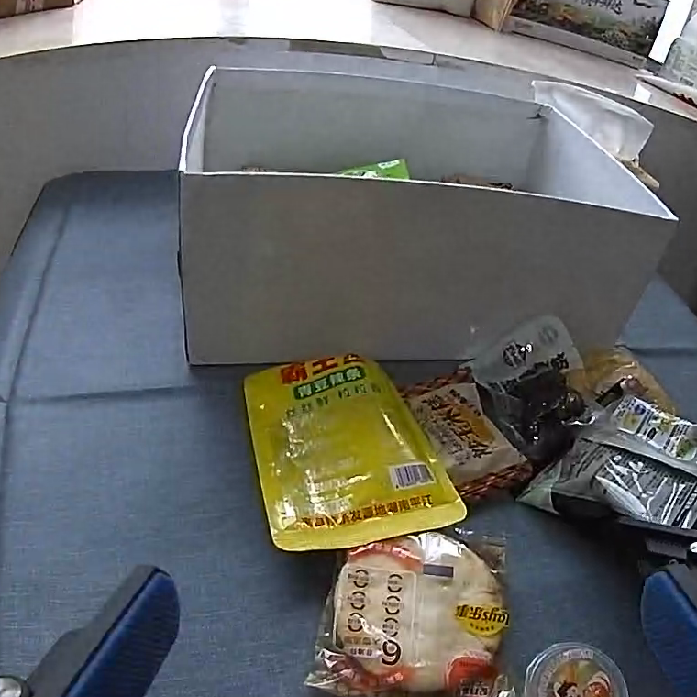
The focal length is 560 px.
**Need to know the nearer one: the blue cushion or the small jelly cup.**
the small jelly cup

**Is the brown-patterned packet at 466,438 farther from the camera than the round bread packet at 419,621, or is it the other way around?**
the brown-patterned packet

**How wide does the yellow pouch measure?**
about 8.6 cm

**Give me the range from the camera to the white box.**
about 29.3 cm

